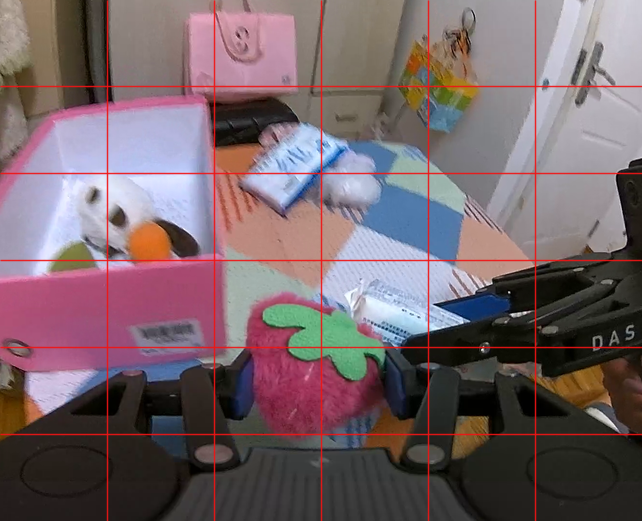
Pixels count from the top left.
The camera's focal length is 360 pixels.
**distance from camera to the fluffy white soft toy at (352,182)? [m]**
0.428

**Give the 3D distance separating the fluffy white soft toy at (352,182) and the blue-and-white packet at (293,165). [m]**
0.074

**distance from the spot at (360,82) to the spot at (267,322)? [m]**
1.351

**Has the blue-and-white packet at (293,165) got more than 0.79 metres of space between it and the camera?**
no

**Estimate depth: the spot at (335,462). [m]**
0.057

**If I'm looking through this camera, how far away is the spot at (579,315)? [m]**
0.119

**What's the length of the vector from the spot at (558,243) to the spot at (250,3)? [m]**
1.538

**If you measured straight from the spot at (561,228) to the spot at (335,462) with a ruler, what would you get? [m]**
1.607

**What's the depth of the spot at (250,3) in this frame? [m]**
0.870

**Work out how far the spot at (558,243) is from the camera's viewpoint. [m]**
1.368

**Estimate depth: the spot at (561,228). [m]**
1.285

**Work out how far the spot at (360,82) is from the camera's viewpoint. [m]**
1.269

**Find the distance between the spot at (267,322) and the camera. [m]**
0.135

